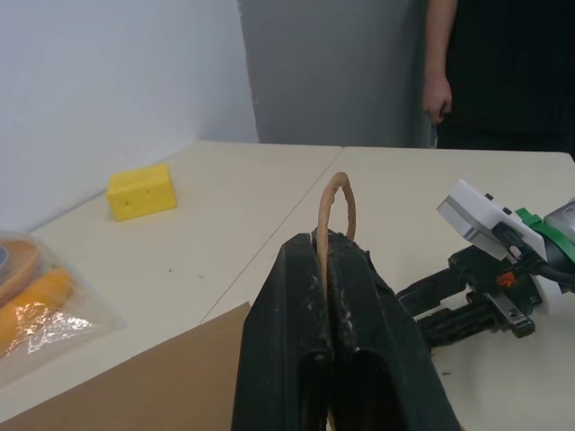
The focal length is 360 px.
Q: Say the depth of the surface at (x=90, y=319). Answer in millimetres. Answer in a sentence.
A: The camera sees the surface at (x=90, y=319) at a depth of 388 mm.
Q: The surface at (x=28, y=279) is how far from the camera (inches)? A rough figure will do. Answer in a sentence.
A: The distance from the camera to the surface at (x=28, y=279) is 16 in.
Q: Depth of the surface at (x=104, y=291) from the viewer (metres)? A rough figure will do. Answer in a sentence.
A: The camera is separated from the surface at (x=104, y=291) by 0.44 m.
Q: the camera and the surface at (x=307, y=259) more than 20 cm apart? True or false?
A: false
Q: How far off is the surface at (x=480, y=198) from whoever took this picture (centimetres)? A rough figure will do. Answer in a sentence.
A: The distance between the lens and the surface at (x=480, y=198) is 21 cm.
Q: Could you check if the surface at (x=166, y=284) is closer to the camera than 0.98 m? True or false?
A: true
